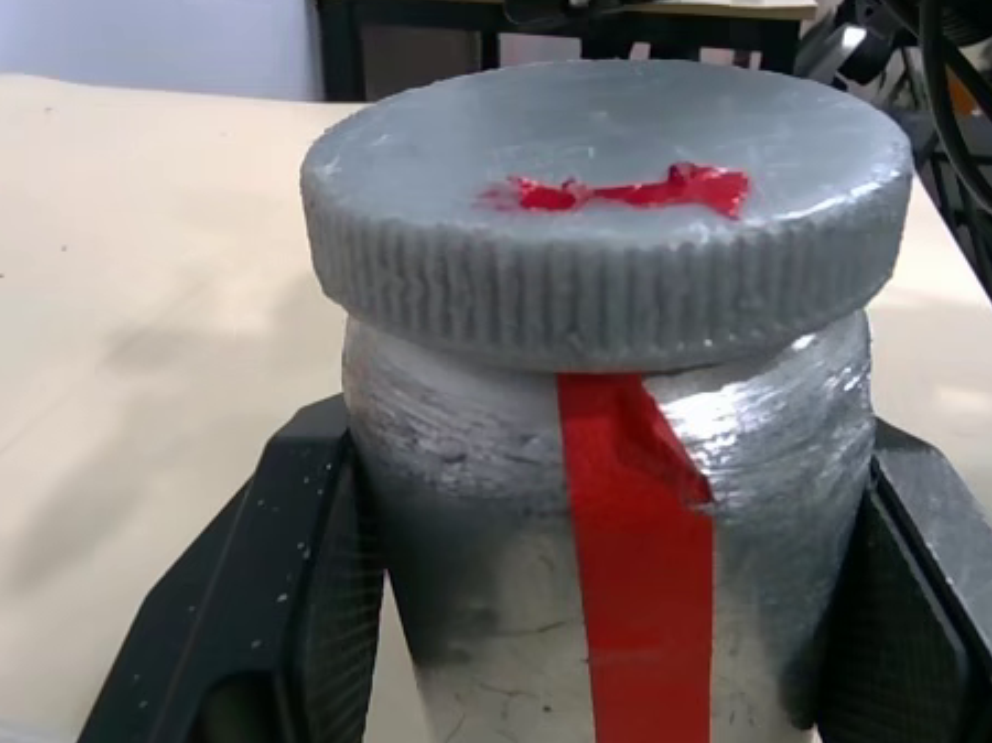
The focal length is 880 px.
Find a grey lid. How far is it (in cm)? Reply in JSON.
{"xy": [602, 285], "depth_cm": 5.7}
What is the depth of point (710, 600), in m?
0.066
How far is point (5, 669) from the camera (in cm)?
24.7
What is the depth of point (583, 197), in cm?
6.2
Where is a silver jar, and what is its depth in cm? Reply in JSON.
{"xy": [490, 311], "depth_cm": 5.9}
